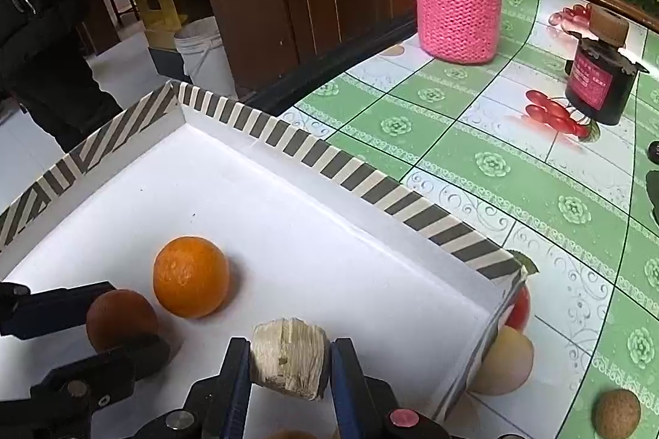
To make the brown round fruit @ column 119, row 316 bump the pale cut chunk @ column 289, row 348 by a sideways shove, should the shove go leftward or rightward, as the camera sees it? Return JSON. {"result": "rightward"}
If a vertical line is drawn on the image halfway between the pale cut chunk and the orange @ column 189, row 266, is the orange @ column 189, row 266 to its right or left? Return JSON. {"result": "left"}
If the orange @ column 189, row 266 must leave the photo by the nearest side, which way does it travel, right or left? Return JSON. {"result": "left"}
Scanning the photo from top to bottom, do you reach the orange @ column 189, row 266 before the pale cut chunk? Return JSON. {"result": "yes"}
